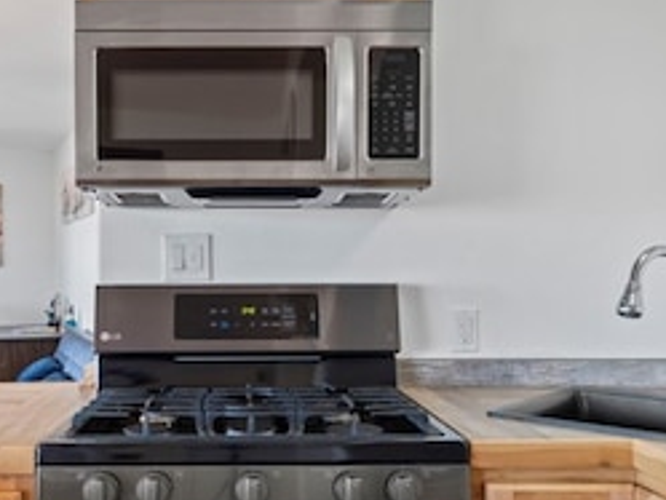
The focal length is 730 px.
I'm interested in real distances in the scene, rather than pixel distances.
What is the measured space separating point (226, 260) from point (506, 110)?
824mm

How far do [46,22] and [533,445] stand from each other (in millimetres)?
2872

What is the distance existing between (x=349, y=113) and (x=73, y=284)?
4818mm

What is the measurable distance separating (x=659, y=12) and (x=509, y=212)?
2.10 ft

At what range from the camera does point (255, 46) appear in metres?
1.55

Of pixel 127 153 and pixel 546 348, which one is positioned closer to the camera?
pixel 127 153

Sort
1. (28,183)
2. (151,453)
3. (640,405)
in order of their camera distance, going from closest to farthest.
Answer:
(151,453) < (640,405) < (28,183)

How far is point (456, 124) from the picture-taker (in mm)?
1972

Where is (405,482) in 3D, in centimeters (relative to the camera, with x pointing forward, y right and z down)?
(123, 11, 39)

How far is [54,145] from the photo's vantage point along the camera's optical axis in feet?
20.8

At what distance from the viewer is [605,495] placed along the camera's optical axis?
4.32 ft

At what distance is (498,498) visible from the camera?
4.26ft

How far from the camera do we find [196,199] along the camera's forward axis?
5.70 feet

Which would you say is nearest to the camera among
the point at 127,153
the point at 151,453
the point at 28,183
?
the point at 151,453

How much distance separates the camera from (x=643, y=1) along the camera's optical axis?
2.04 metres

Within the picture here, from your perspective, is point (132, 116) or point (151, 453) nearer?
point (151, 453)

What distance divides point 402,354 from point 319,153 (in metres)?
0.63

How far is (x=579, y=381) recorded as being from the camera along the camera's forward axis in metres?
1.93

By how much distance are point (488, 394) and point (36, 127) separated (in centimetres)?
472

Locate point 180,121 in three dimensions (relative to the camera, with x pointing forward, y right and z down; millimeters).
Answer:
(1520, -326, -266)

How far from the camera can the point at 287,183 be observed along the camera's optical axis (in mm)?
1555

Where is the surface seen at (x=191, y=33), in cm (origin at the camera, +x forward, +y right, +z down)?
(153, -30, -45)

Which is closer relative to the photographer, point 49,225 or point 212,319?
point 212,319
